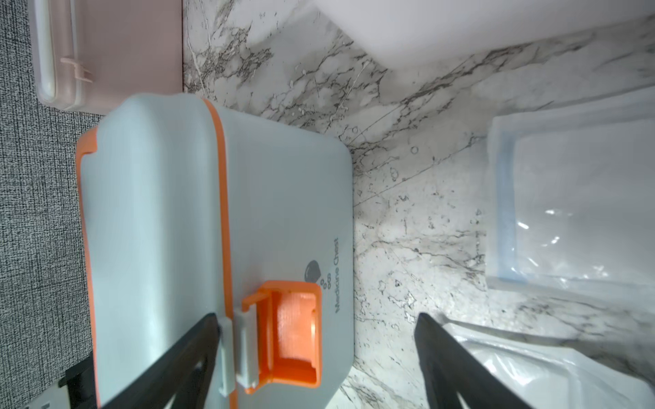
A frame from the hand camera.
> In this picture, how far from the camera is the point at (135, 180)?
8.7 cm
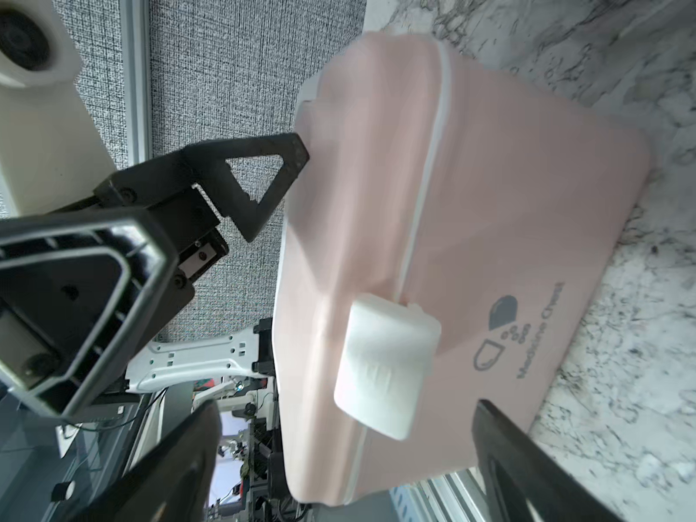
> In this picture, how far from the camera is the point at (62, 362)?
9.9 cm
